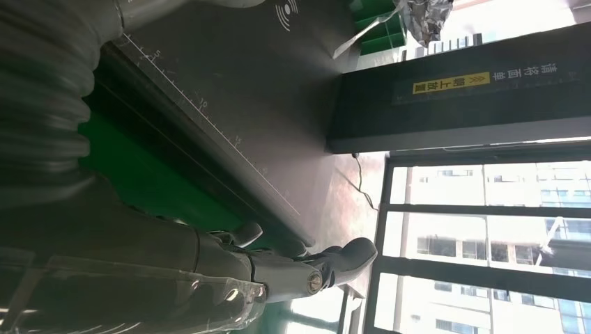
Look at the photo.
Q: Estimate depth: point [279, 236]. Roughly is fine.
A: Close to 0.35 m.
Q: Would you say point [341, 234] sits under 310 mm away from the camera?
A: no
